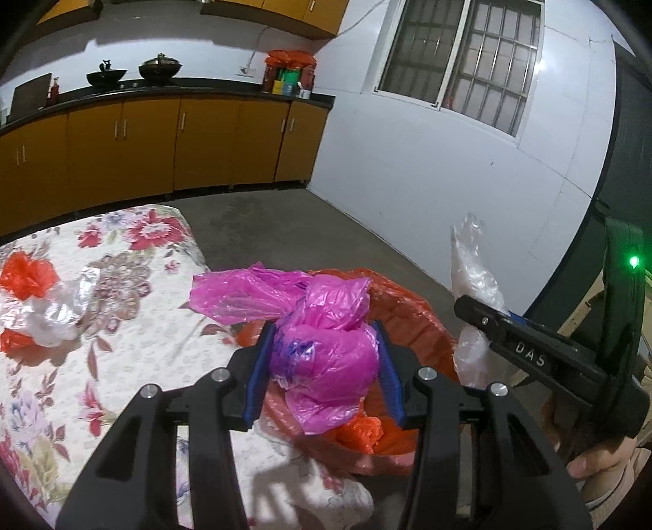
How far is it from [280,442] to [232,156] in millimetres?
1735

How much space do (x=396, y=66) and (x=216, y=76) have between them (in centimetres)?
141.8

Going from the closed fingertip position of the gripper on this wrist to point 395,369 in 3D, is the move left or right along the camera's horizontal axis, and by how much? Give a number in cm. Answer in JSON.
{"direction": "right", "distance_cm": 2.5}

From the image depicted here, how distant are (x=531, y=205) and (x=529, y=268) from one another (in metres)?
0.326

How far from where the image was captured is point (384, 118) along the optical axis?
4.682 ft

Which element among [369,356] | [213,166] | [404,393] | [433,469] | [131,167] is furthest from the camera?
[213,166]

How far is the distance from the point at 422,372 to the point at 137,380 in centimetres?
23.0

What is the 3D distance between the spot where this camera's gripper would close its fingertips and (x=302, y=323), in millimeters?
23

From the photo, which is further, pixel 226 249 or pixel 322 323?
pixel 226 249

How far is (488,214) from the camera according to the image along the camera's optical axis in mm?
1103

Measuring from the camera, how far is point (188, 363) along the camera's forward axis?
195mm

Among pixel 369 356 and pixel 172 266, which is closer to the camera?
pixel 369 356

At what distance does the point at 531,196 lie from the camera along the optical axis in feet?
2.925

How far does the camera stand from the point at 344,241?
5.058 feet

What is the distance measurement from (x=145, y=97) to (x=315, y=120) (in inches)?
50.14

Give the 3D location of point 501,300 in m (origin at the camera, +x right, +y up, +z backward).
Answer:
(0.137, -0.026, -0.158)

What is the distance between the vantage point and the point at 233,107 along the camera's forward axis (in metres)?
1.295

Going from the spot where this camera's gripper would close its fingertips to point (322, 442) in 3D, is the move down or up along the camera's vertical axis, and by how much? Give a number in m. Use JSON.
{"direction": "down", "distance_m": 0.108}

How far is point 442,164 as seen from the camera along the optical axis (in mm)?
1238

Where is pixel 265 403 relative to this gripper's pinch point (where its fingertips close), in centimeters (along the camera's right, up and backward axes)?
(-5.0, -8.1, -5.6)

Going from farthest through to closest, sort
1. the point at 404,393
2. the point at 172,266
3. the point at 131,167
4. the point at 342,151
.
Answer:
the point at 342,151 → the point at 131,167 → the point at 172,266 → the point at 404,393

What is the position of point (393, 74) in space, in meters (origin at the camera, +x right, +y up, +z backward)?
(0.529, 1.468, -1.447)

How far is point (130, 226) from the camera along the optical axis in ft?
1.062

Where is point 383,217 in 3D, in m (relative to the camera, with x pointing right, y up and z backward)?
(0.398, 0.335, -1.638)

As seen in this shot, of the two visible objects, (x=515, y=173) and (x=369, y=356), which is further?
(x=515, y=173)

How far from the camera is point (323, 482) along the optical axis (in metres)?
0.143

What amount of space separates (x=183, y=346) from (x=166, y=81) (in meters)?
1.791
